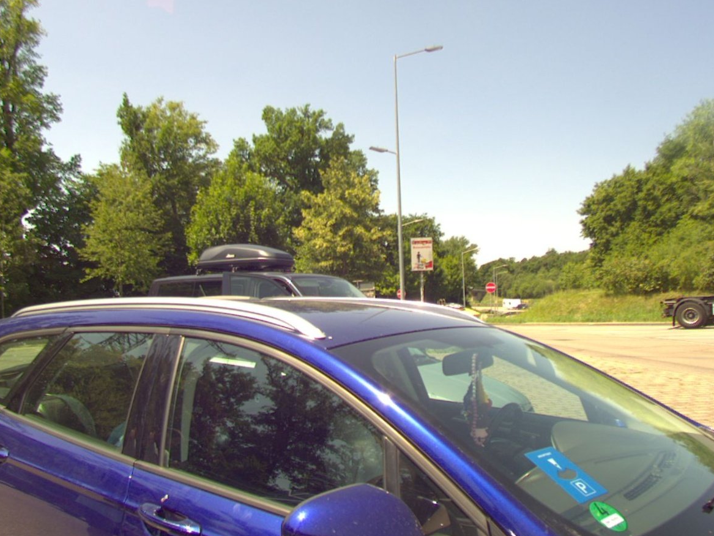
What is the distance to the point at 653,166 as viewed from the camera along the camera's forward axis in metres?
51.5

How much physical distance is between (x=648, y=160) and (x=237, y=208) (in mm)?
35052

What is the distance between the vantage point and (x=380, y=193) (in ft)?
80.5

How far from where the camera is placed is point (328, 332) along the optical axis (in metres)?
2.55

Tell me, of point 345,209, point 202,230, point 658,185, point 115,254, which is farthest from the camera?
point 658,185

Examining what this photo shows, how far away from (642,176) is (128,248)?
3920 cm

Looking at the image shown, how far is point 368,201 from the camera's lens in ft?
80.9

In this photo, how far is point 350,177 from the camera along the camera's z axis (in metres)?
25.7

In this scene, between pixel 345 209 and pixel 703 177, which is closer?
pixel 345 209

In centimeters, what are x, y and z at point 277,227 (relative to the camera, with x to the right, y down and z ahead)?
(-471, -230, 3572)

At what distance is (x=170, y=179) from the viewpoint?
154 ft

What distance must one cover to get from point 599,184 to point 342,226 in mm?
35114

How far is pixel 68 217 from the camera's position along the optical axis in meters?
38.8

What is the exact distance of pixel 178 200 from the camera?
4861cm

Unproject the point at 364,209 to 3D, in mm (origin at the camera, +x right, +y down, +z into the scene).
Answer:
(272, -2250, 24607)

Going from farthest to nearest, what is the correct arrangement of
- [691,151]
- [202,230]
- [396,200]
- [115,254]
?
[691,151] → [202,230] → [115,254] → [396,200]

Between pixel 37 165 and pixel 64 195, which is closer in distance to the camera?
pixel 37 165

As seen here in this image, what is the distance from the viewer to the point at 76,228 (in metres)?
37.2

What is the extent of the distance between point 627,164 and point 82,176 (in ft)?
140

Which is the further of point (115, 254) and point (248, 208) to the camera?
point (248, 208)

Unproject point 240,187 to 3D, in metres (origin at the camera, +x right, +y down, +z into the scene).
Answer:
(-7.18, -4.76, 37.06)

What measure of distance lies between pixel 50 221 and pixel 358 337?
1554 inches

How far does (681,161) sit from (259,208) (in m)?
30.7
